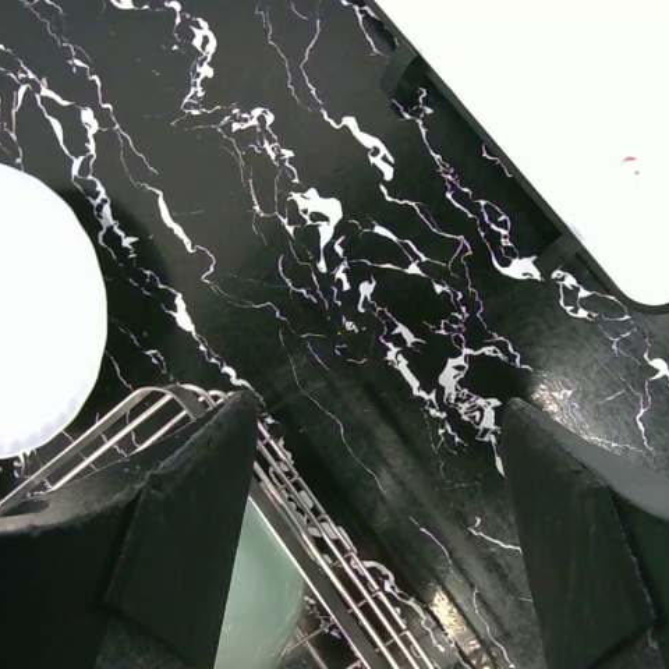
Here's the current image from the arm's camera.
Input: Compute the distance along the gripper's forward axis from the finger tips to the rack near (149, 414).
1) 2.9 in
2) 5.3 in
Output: 2
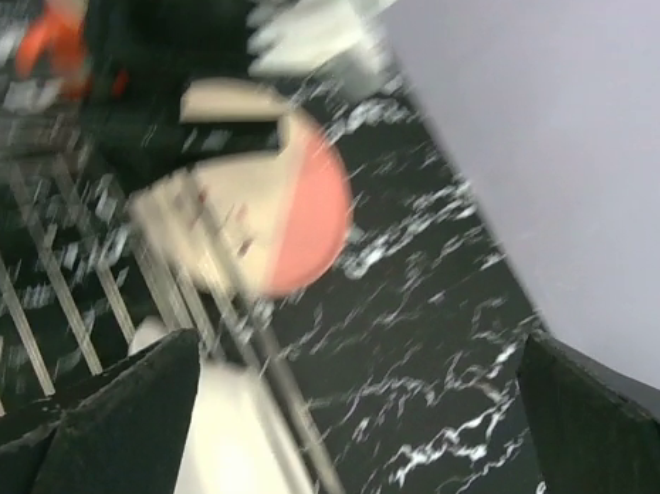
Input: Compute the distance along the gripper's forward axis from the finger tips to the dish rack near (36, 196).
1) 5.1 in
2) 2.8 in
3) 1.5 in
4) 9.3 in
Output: 4
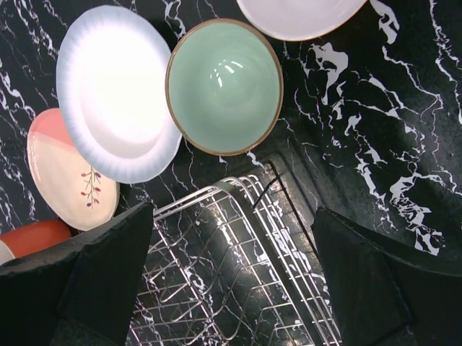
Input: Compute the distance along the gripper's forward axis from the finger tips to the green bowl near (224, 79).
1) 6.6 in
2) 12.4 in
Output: 1
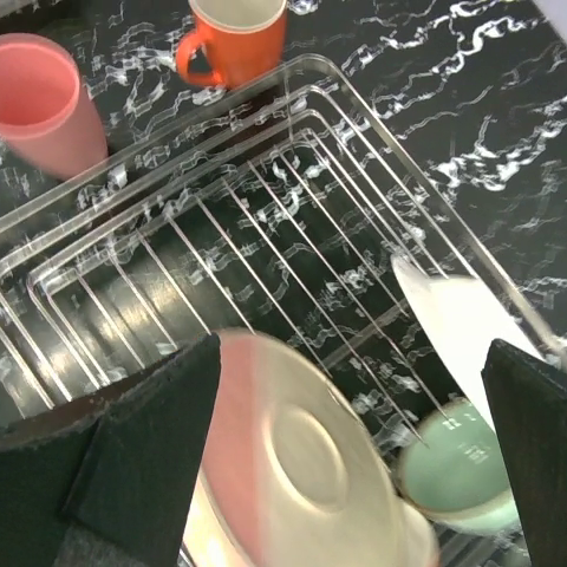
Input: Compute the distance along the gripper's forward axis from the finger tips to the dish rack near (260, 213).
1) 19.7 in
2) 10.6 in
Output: 2
